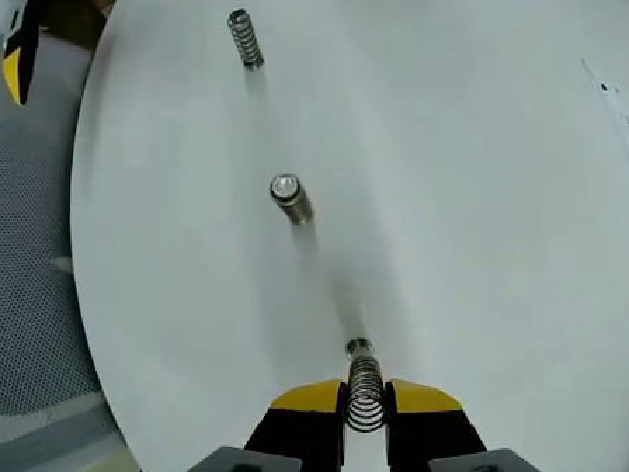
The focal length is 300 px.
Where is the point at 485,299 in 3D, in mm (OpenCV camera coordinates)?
(112, 42, 171)

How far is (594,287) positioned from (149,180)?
0.370 meters

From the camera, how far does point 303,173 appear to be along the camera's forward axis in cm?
19.2

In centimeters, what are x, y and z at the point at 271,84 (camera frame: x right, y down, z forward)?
(-3.5, -11.4, 20.5)

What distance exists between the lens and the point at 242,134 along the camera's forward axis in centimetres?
20.0

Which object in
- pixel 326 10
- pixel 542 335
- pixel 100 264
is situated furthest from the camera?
pixel 326 10

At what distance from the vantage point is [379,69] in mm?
202

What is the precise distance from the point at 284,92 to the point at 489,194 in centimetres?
16.6

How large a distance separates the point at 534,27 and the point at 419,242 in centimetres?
30.6

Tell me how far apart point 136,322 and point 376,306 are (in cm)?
17.3

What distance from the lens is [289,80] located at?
205 millimetres

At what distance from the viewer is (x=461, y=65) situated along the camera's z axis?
0.200 m

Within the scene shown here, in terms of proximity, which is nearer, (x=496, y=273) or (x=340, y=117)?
(x=496, y=273)

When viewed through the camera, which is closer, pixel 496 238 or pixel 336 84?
pixel 496 238

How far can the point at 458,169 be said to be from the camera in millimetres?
186

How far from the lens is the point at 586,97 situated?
0.190 meters

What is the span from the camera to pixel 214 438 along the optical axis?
0.170 meters

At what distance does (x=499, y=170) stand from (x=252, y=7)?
26.8 centimetres

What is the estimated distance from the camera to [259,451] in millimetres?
59

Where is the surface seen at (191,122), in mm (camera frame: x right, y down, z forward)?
(-97, -87, 205)

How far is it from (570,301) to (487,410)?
109 mm

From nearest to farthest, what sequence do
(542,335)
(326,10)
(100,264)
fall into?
(542,335) < (100,264) < (326,10)

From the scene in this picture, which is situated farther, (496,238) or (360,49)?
(360,49)
